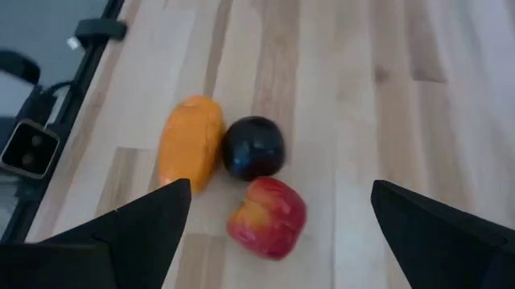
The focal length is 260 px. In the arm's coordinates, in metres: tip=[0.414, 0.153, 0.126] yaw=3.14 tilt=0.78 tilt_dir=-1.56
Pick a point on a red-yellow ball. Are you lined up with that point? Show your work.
Red-yellow ball: at (268, 217)
Where the gripper would land if lowered straight down: (274, 219)
Offset right in the picture ~ -0.005 m
Offset up in the picture ~ 0.002 m
Picture right, in the arm's axes = (cos(yaw), sin(yaw)) = (cos(3.14), sin(3.14)) = (-1.000, 0.002)
Picture up, in the arm's axes = (-sin(yaw), cos(yaw)) = (-0.002, -1.000)
Move = offset right * picture right + offset up * picture up = -0.005 * (-1.000, 0.002) + 0.002 * (-0.002, -1.000) = (0.005, -0.002) m
New position = tip + move = (0.414, 0.153) + (0.005, -0.002) = (0.419, 0.151) m
Distance to move = sqrt(0.005**2 + (-0.002)**2) = 0.005 m
Lined up (within 0.02 m)? 0.005 < 0.02, so yes
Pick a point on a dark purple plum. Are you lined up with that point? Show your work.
Dark purple plum: at (253, 148)
Where the gripper would land if lowered straight down: (274, 219)
Offset right in the picture ~ -0.016 m
Offset up in the picture ~ 0.057 m
Picture right, in the arm's axes = (cos(yaw), sin(yaw)) = (cos(3.14), sin(3.14)) = (-1.000, 0.002)
Picture up, in the arm's axes = (-sin(yaw), cos(yaw)) = (-0.002, -1.000)
Move = offset right * picture right + offset up * picture up = -0.016 * (-1.000, 0.002) + 0.057 * (-0.002, -1.000) = (0.016, -0.057) m
New position = tip + move = (0.414, 0.153) + (0.016, -0.057) = (0.430, 0.096) m
Distance to move = sqrt(0.016**2 + (-0.057)**2) = 0.059 m
Lined up (within 0.02 m)? 0.059 >= 0.02, so no
